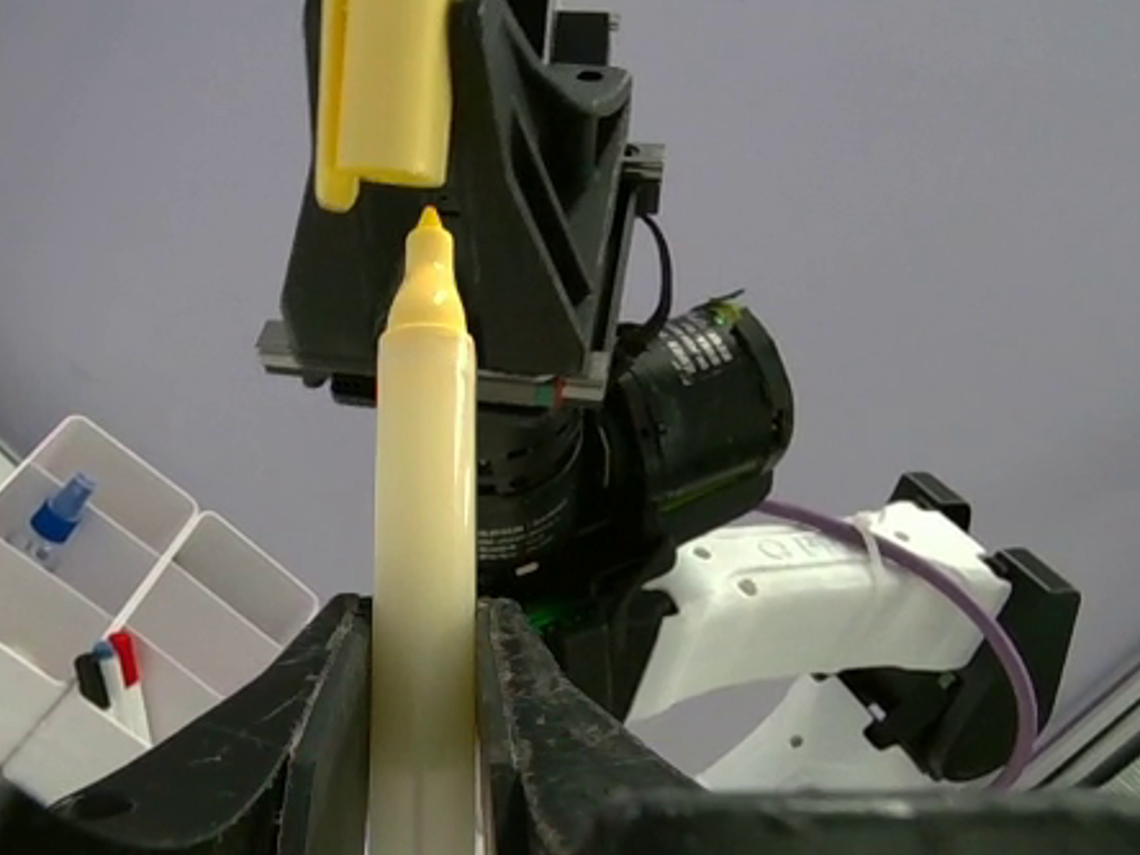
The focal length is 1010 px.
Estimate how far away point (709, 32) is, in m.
0.72
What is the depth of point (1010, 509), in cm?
74.8
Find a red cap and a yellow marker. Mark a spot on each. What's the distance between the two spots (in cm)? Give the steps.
Red cap: at (124, 643), depth: about 53.2 cm
Yellow marker: at (432, 489), depth: about 13.9 cm
Gap across the image: about 19.2 cm
Depth gap = 53.2 - 13.9 = 39.3 cm
Total distance = sqrt(gap across the image^2 + depth gap^2) = sqrt(19.2^2 + 39.3^2) = 43.7 cm
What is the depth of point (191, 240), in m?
0.80
